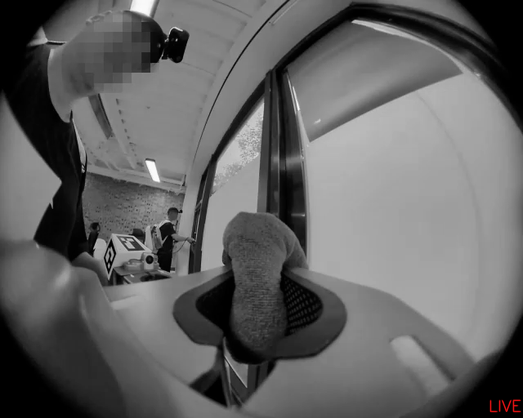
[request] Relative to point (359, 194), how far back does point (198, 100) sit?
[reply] About 87.7cm
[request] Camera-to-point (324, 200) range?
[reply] About 31.0cm
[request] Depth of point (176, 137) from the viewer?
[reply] About 168.8cm
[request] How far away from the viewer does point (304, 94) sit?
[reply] About 38.8cm
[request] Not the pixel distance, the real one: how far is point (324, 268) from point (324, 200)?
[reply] About 17.9cm
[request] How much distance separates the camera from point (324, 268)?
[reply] About 27.4cm
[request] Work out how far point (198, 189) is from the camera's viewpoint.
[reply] About 270.4cm
